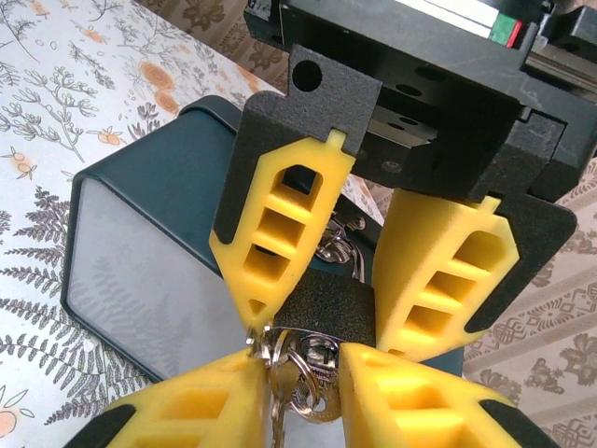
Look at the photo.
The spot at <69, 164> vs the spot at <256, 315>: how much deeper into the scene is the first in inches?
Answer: about 6.1 inches
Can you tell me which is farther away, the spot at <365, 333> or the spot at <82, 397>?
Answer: the spot at <82, 397>
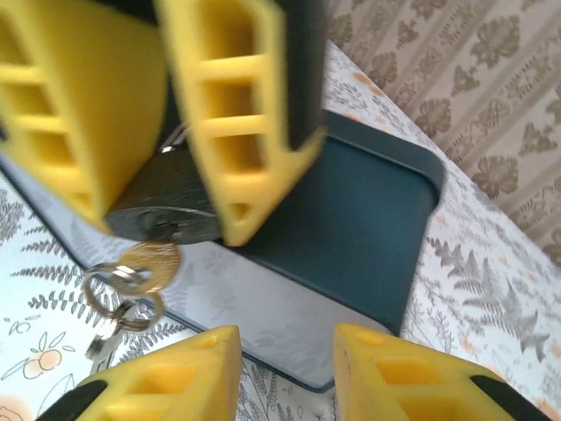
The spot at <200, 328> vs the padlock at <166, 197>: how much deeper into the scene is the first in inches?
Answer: about 5.0 inches
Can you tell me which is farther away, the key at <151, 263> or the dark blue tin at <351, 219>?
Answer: the dark blue tin
